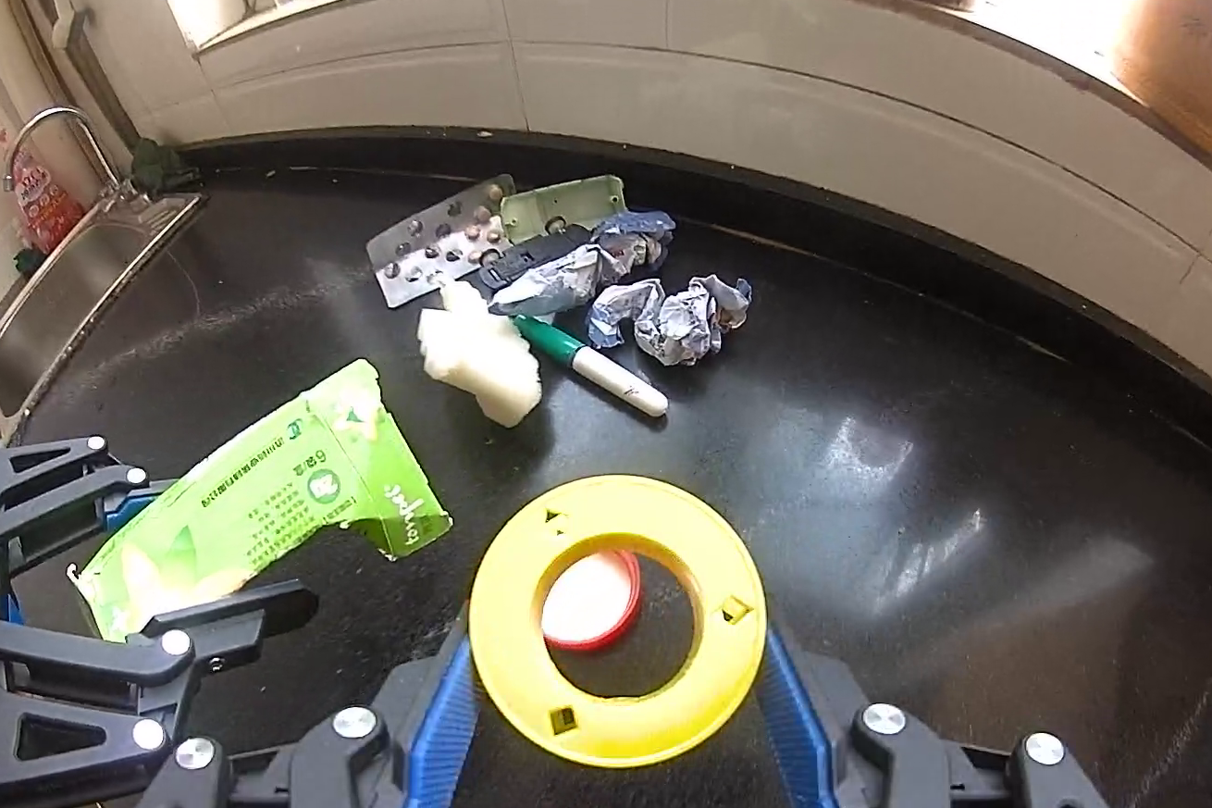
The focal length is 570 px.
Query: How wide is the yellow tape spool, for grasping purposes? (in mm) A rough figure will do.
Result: 59 mm.
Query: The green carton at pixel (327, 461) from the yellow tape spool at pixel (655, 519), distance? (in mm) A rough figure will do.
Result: 97 mm.
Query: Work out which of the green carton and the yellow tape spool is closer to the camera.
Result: The yellow tape spool.
